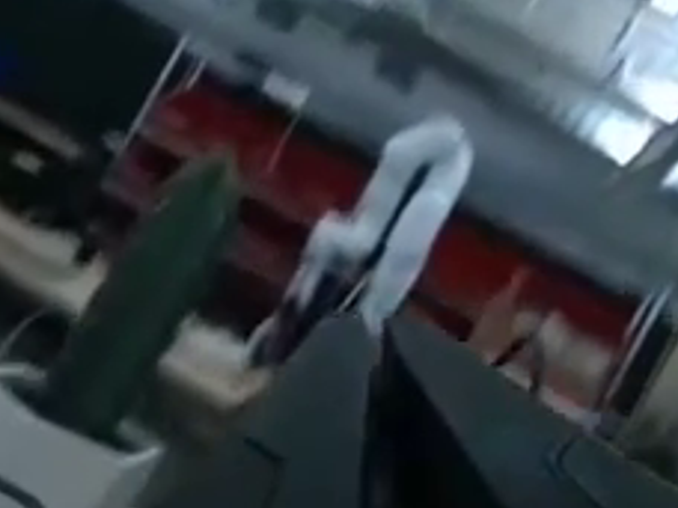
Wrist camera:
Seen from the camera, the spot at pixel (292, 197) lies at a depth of 16 ft.
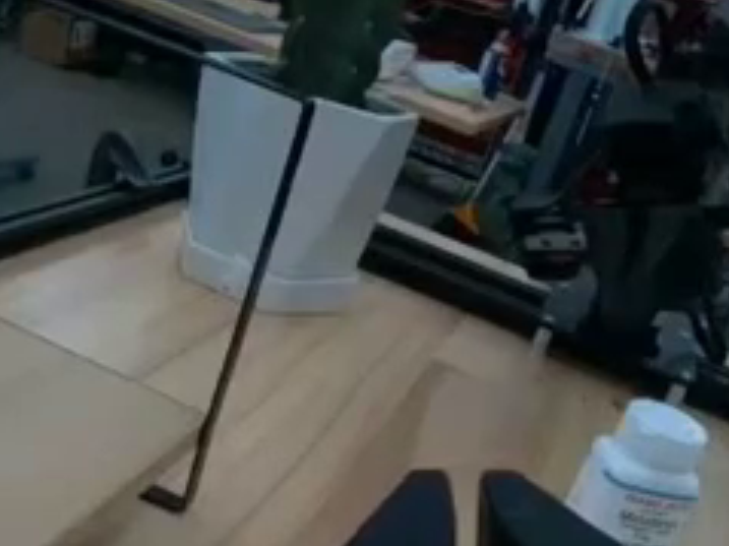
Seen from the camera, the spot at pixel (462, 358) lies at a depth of 2 ft.
